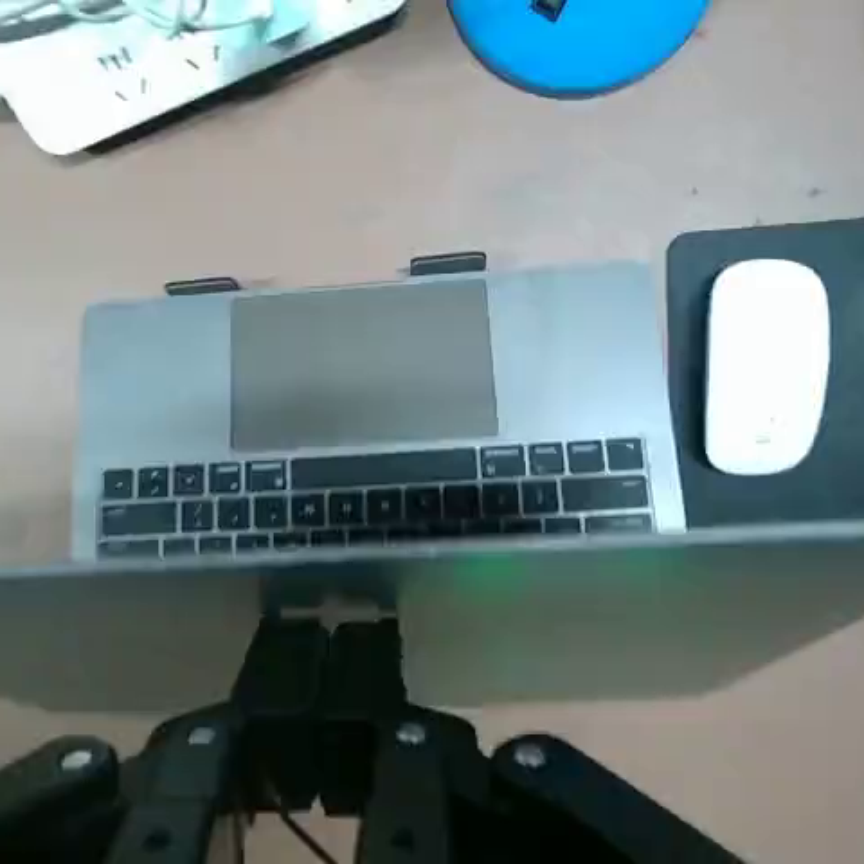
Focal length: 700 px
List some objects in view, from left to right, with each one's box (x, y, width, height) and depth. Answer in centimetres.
silver laptop: [72, 263, 612, 297], 35.1 cm
blue round object: [448, 0, 259, 97], 35.3 cm
white computer mouse: [706, 259, 124, 216], 35.0 cm

